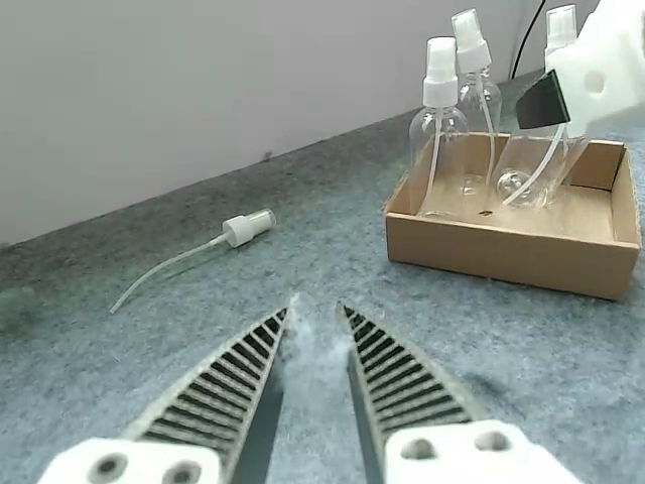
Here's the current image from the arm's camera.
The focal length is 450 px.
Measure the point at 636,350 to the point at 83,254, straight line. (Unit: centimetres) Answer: Straight line: 40.7 cm.
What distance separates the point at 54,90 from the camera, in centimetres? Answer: Close to 38.0 cm.
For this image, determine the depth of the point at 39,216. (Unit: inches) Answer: It's 16.5 in away.
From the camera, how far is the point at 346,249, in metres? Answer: That's 0.358 m.
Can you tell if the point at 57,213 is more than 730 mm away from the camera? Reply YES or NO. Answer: NO.
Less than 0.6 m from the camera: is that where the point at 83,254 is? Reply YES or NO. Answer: YES.
